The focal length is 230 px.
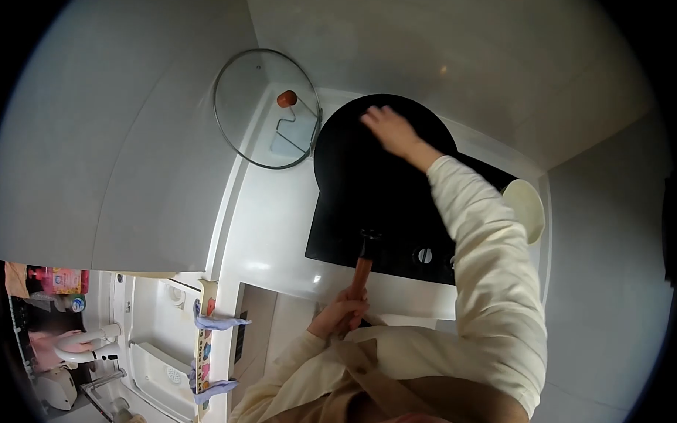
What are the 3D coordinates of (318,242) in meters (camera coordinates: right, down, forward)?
(-0.050, 0.076, 0.559)

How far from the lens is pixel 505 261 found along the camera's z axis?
0.760 ft

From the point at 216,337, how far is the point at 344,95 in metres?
0.82

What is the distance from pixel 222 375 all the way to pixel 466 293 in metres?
0.65

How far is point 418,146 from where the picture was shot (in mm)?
391

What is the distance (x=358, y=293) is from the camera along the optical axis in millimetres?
434

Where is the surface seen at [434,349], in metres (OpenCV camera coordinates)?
(0.137, 0.190, 0.254)

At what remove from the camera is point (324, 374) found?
0.906ft

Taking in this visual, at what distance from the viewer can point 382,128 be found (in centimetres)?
41.4

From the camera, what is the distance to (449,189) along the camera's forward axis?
0.34 meters

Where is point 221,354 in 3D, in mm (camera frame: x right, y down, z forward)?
(-326, 391, 478)

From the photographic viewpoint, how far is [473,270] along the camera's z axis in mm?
277

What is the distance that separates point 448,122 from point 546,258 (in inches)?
25.07

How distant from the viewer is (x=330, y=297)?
0.52m

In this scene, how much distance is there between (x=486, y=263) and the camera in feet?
0.86
